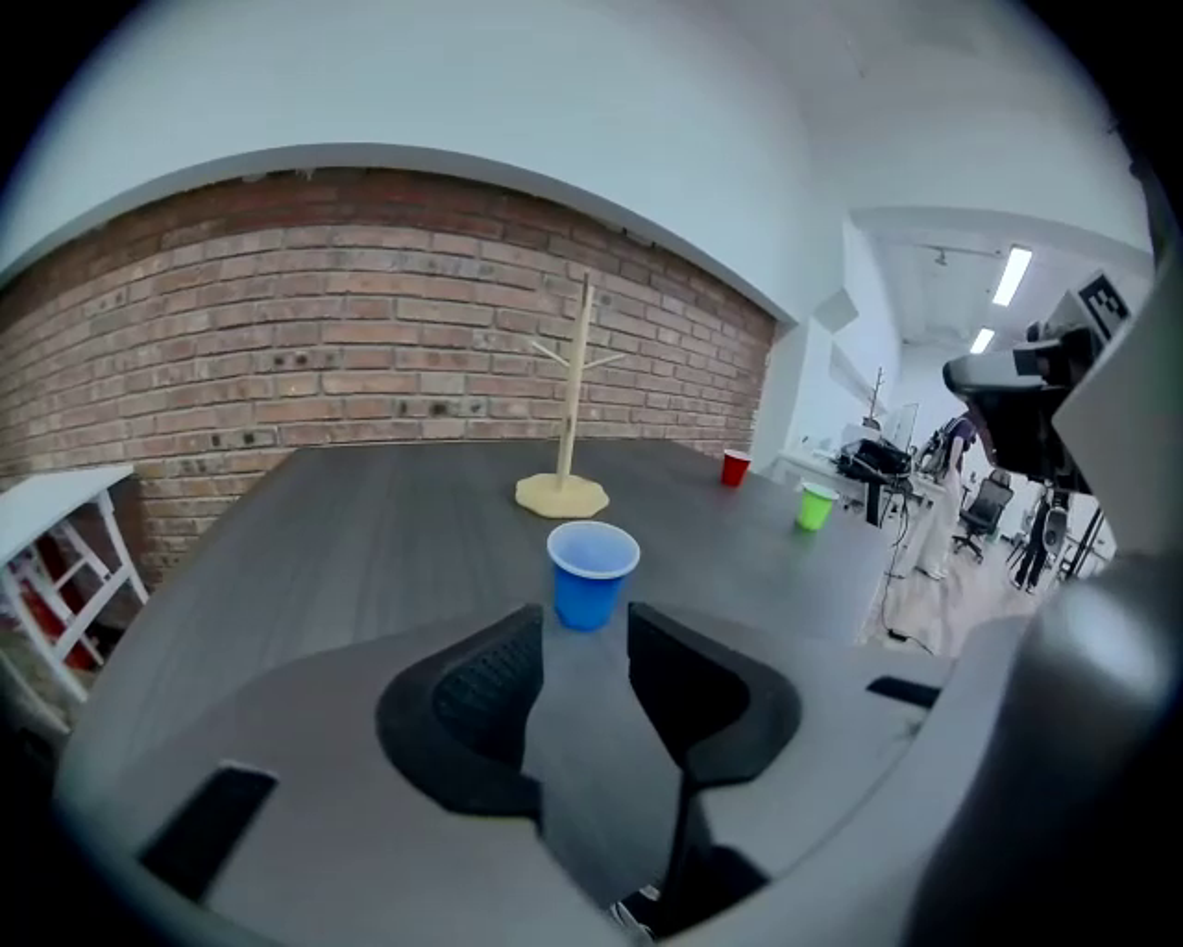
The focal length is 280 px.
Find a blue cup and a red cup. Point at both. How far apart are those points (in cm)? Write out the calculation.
Blue cup: at (594, 557), depth: about 24.6 cm
Red cup: at (736, 461), depth: about 64.6 cm
Difference across the image: about 37.2 cm
Depth difference = 64.6 - 24.6 = 40.0 cm
Total distance = sqrt(difference across the image^2 + depth difference^2) = sqrt(37.2^2 + 40.0^2) = 54.6 cm
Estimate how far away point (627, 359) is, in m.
0.918
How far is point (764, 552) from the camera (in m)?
0.391
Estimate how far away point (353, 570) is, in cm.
24.0
